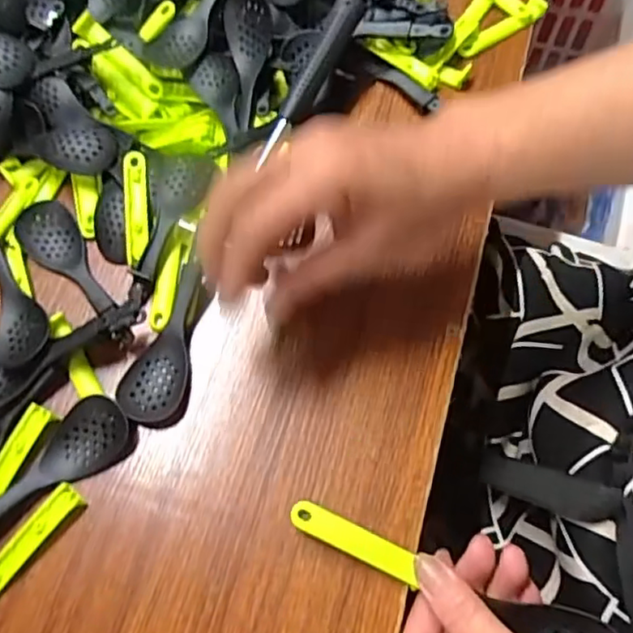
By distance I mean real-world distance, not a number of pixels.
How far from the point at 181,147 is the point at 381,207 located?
19.4 cm

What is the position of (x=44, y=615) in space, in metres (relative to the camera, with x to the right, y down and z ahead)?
(-0.149, 0.164, 0.316)

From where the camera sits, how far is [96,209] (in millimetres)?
412

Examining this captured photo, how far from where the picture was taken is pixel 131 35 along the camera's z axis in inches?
17.24

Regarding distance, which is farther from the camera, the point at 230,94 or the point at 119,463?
the point at 230,94

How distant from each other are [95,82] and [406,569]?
37.7 cm

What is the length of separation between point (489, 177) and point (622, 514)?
19.8 centimetres

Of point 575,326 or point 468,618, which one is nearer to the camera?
point 468,618

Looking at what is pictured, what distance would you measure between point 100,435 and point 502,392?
0.291 m

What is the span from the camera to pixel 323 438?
0.354m

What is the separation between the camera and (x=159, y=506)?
0.334m

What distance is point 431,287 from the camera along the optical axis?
0.394m

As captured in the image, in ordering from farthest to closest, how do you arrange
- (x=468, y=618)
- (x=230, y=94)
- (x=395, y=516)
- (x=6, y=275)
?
(x=230, y=94) > (x=6, y=275) > (x=395, y=516) > (x=468, y=618)

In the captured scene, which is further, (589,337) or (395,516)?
(589,337)

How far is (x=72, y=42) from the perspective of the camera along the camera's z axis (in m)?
0.430

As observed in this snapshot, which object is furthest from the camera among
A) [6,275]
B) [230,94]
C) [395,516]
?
[230,94]

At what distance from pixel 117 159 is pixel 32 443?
20.0cm

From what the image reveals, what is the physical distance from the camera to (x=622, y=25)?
1.014 m

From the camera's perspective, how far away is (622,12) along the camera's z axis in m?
1.000

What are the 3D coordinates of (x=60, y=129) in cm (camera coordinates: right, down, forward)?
(-18.2, -13.3, 41.9)

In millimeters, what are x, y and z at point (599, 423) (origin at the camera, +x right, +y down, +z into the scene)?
(172, 65, 371)

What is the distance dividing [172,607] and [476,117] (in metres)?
0.308

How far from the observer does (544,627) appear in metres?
0.312
